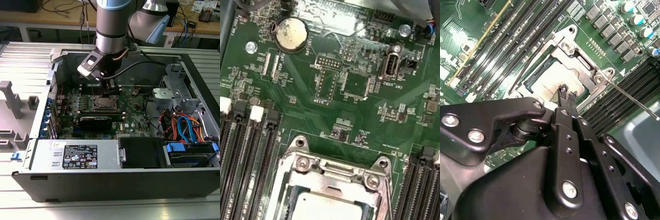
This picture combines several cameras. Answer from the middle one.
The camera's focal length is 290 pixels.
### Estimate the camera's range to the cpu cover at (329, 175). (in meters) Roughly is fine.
0.19 m

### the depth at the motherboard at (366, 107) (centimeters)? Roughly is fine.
19 cm

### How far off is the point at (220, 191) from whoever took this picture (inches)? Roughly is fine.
7 in

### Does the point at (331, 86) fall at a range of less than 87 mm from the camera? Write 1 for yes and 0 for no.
0

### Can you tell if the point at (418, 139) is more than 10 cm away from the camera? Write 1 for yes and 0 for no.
1

